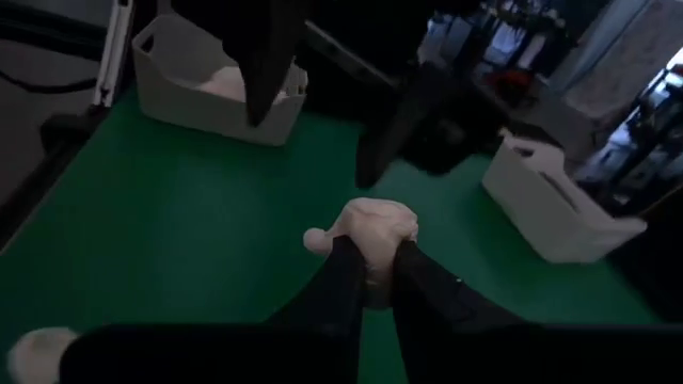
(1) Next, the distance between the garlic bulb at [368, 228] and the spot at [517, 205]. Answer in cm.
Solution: 46.9cm.
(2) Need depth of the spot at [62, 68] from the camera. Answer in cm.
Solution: 46.0cm.
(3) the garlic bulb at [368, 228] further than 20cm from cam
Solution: No.
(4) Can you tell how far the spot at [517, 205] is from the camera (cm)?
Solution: 50.4cm.
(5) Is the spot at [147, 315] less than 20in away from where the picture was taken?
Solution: Yes.
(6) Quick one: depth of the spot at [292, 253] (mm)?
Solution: 335mm.
